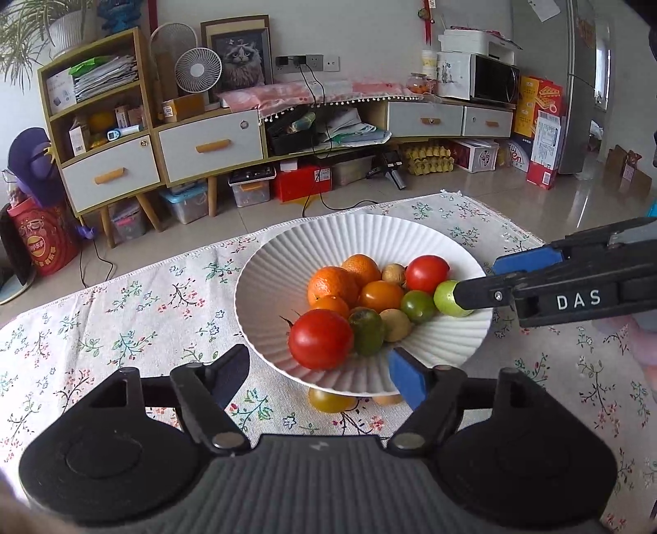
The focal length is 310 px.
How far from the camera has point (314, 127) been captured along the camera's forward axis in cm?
107.6

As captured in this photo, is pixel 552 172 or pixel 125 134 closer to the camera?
pixel 125 134

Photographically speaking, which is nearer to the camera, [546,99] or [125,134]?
[125,134]

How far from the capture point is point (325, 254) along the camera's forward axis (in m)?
0.306

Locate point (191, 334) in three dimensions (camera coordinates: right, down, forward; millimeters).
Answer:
(-115, 48, 256)

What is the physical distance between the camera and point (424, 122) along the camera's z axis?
1217mm

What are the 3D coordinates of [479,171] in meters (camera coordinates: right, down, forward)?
(0.917, -0.625, 1.494)

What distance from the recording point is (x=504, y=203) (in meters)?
1.226

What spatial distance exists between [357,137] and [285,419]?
3.812ft

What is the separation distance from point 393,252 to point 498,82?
5.359ft

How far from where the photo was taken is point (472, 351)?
0.589 ft

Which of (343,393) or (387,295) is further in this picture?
(387,295)

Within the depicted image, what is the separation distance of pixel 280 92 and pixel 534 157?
1.457 metres

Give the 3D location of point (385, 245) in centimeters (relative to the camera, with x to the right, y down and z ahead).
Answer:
(6.8, -3.7, 30.8)

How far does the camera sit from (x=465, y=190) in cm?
130.9

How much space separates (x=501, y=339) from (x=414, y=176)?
1.331 metres

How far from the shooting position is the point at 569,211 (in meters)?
1.202

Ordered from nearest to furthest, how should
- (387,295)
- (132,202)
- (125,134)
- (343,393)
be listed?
(343,393) → (387,295) → (125,134) → (132,202)

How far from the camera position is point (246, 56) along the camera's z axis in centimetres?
100.4

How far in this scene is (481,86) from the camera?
1169mm

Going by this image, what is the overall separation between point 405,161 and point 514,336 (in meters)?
1.333

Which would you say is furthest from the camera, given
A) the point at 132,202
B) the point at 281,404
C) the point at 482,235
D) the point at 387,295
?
the point at 132,202

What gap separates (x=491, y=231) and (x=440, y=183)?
1.126 m
